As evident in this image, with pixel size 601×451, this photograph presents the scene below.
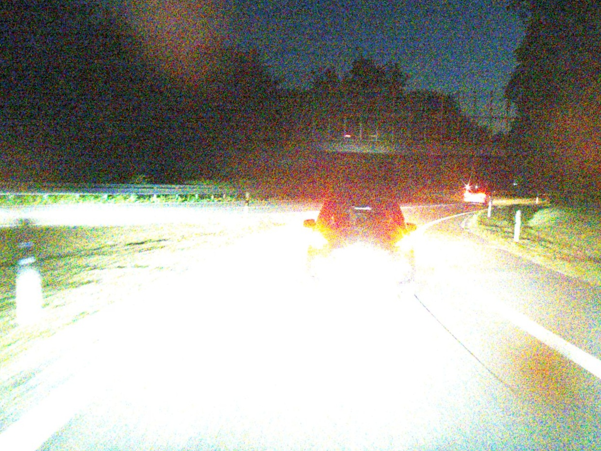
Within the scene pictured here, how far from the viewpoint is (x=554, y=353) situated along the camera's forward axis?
26.3 feet

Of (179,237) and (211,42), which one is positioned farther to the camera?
(211,42)

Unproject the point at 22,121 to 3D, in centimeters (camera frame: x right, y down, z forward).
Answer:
(-1871, -667, 5388)

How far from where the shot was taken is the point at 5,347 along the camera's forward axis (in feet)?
22.9

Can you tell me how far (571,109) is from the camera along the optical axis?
116 feet

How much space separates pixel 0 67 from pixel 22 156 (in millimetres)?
10440

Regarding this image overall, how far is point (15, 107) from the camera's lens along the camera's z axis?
5319 cm

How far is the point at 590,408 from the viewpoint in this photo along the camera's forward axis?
589 centimetres

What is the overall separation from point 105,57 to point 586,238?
154 feet

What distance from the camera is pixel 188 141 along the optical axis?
70.8 meters

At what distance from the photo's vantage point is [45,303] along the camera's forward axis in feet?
31.7

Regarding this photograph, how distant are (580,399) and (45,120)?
53.5 meters

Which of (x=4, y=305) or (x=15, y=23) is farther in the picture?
(x=15, y=23)

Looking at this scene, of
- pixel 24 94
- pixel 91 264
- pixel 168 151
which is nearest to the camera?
pixel 91 264

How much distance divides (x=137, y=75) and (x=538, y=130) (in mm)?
41340

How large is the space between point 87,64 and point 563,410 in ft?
198

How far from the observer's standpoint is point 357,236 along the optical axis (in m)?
10.4

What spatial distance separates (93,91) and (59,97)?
4085 mm

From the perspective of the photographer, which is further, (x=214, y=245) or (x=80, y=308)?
(x=214, y=245)

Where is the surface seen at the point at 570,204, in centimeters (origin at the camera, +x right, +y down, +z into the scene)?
(1635, -123, 4696)

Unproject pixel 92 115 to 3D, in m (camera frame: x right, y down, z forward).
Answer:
(-15.67, -7.94, 60.26)

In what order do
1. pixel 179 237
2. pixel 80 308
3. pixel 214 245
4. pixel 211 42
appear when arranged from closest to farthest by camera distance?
pixel 80 308, pixel 214 245, pixel 179 237, pixel 211 42

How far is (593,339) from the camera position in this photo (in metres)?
9.03
